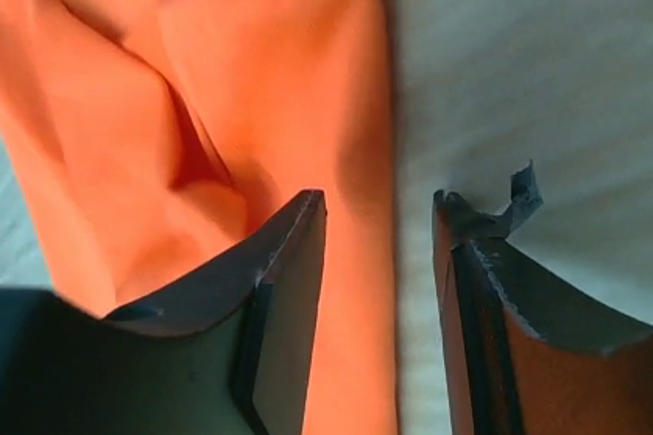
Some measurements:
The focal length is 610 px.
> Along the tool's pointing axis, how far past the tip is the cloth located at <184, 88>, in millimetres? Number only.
37
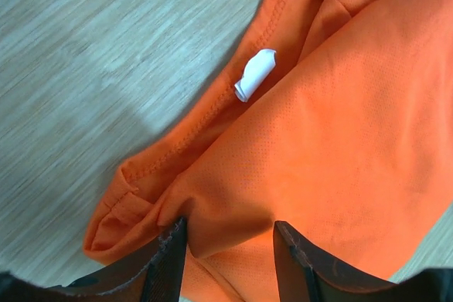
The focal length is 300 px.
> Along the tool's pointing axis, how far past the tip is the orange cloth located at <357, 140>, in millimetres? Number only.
44
